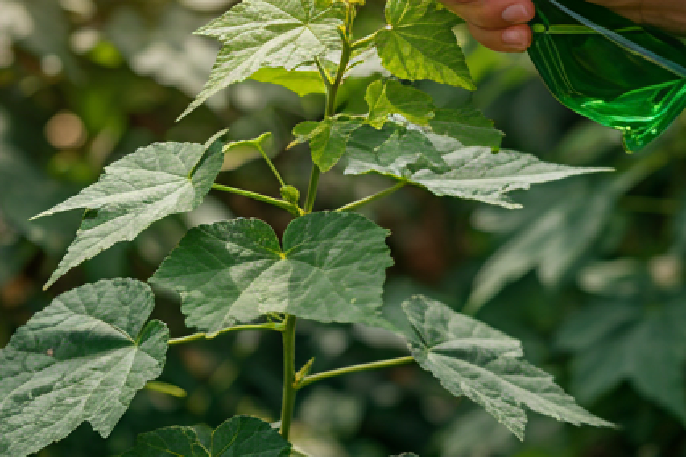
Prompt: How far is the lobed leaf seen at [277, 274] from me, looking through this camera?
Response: Approximately 58.8 centimeters

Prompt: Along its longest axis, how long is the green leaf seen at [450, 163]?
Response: Approximately 13.3 centimeters

